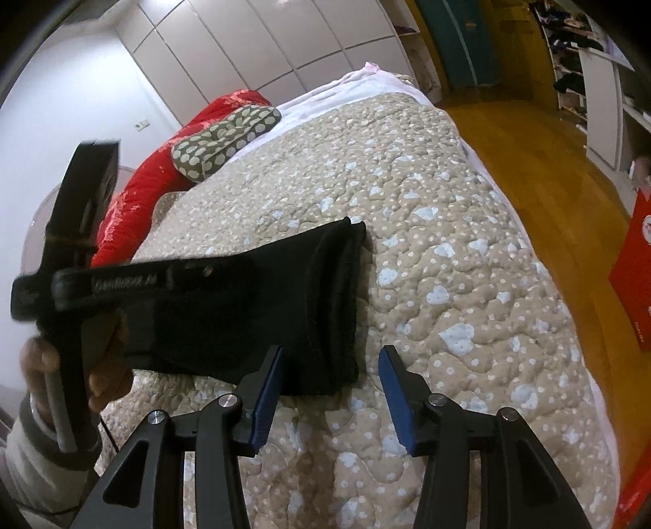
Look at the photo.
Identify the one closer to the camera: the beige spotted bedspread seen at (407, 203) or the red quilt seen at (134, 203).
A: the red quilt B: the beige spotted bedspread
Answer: B
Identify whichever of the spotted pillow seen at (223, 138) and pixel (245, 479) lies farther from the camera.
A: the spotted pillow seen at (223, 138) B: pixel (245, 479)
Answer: A
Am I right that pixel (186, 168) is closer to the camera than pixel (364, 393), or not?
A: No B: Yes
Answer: A
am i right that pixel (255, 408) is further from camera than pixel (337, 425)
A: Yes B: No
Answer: B
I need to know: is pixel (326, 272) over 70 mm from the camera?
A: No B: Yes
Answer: B
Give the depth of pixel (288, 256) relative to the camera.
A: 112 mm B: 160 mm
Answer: B
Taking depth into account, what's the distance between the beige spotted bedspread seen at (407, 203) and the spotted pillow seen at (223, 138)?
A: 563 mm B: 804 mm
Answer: B
